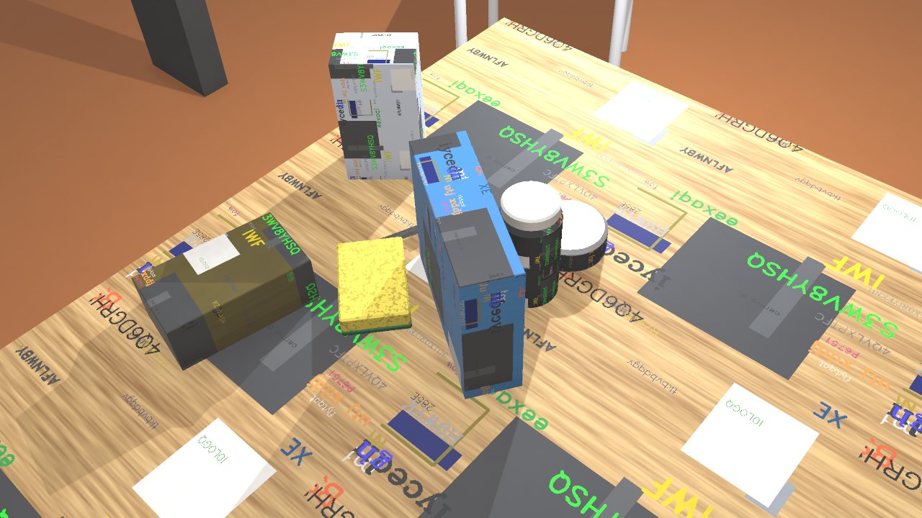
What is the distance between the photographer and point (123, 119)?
233.8cm

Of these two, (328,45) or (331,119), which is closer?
(331,119)

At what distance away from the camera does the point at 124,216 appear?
2.08m

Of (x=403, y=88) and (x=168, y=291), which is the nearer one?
(x=168, y=291)

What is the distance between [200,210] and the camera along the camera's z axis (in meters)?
2.08

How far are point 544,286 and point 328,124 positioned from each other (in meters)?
1.54

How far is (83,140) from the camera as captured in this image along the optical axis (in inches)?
89.84

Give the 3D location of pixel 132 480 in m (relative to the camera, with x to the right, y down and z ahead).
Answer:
(-0.297, 0.200, 0.780)

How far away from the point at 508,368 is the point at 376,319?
15.1 cm

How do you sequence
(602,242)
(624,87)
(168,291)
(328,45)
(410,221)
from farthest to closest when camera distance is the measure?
(328,45) → (624,87) → (410,221) → (602,242) → (168,291)

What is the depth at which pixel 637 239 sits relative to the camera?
0.96m

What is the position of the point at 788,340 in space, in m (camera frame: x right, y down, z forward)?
(0.327, 0.082, 0.862)

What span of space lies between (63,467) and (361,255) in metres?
0.35

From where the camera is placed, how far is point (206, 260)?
0.88 meters

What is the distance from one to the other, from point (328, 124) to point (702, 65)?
105.6 cm

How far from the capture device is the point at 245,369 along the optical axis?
0.86m

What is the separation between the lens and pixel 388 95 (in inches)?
37.61

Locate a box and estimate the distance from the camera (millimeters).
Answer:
[377,101], 962 millimeters
